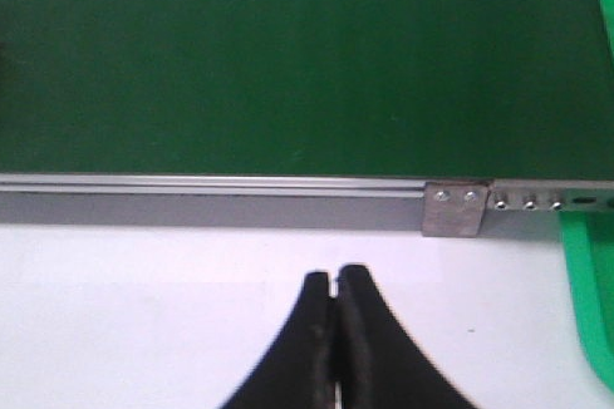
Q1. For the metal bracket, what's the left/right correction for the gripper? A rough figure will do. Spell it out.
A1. Six centimetres right.

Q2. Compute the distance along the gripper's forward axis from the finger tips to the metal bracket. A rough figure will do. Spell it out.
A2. Twenty-one centimetres.

